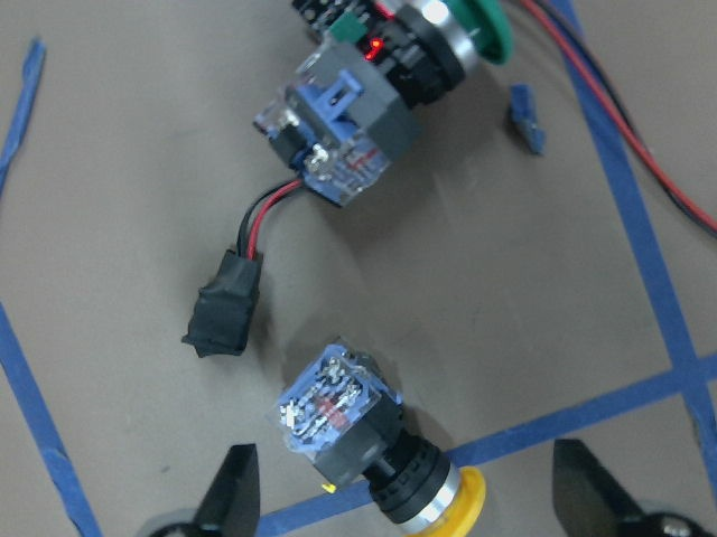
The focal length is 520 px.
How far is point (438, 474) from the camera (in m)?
0.171
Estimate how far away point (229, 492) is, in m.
0.120
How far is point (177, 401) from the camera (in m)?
0.200
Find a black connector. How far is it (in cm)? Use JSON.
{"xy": [220, 323], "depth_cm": 18.2}
